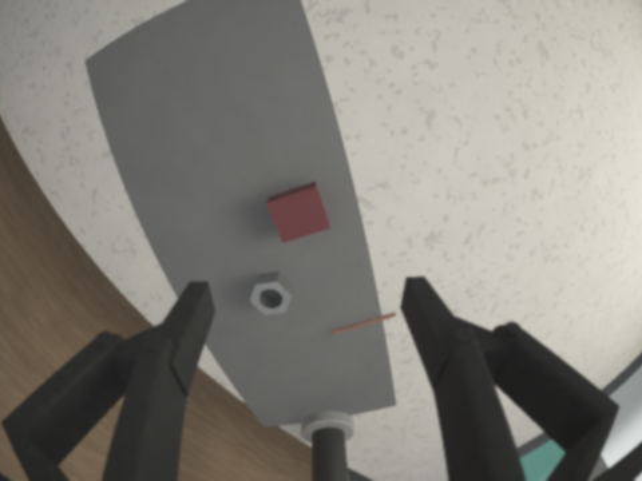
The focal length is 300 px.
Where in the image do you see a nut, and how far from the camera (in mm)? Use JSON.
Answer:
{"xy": [272, 302], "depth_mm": 308}

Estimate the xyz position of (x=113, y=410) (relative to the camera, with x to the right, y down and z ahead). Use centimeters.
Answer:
(-43.7, 36.3, 45.1)

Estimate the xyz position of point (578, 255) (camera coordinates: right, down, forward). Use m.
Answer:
(0.370, 0.022, 0.317)

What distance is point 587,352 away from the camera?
42.0 centimetres

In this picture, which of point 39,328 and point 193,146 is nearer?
point 193,146

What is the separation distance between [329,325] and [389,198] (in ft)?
0.526

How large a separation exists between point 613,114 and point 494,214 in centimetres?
24.7

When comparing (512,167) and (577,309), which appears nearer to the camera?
(512,167)

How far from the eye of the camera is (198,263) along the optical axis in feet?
0.977

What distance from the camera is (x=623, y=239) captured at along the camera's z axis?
312 millimetres

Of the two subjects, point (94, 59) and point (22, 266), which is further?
point (22, 266)

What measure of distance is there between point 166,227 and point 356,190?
0.195 meters

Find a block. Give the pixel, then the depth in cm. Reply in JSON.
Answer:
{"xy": [298, 213], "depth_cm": 25.7}

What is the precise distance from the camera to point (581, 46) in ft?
0.661

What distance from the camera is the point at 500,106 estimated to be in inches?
9.42

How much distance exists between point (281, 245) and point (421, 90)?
0.654 feet

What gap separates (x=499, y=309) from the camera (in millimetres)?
343

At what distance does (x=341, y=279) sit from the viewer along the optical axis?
0.311m

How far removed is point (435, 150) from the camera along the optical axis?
258 millimetres
